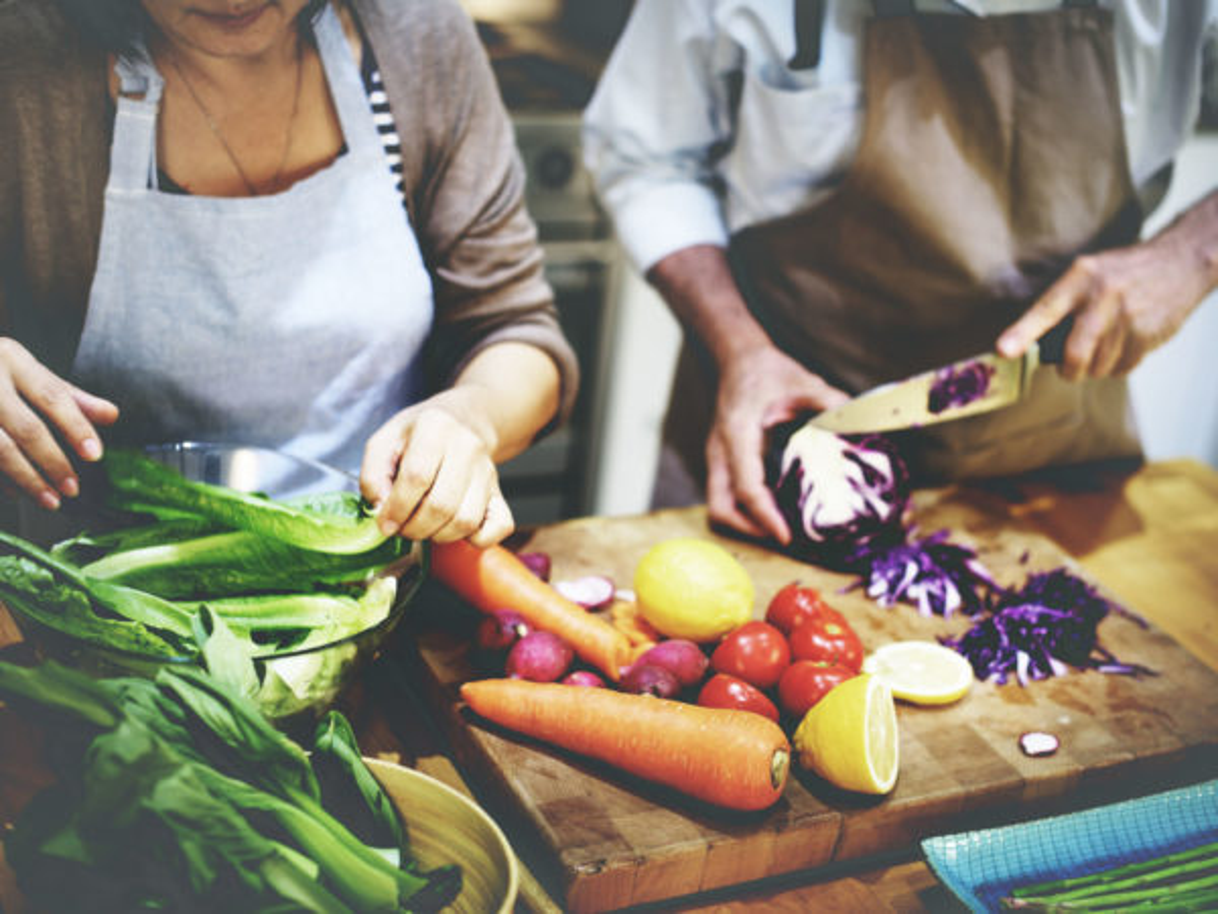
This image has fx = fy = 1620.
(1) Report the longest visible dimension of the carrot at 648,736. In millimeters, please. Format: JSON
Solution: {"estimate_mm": 183}
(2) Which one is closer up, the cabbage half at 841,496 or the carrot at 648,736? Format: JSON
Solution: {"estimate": "carrot"}
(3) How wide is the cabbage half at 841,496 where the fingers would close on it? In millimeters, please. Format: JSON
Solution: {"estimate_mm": 99}
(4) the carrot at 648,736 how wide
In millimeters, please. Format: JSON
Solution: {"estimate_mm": 43}
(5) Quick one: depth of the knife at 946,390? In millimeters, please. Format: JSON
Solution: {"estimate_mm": 1121}
